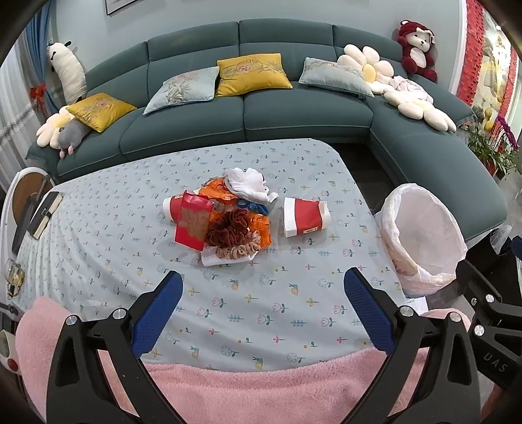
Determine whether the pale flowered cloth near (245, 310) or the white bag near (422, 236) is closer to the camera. the pale flowered cloth
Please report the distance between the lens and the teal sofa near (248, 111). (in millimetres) 903 mm
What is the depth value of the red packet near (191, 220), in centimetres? 31.8 cm
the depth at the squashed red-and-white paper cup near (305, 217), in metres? 0.365 m
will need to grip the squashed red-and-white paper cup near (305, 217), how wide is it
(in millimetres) 86 mm
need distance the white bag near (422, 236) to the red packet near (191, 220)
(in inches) 23.9 in
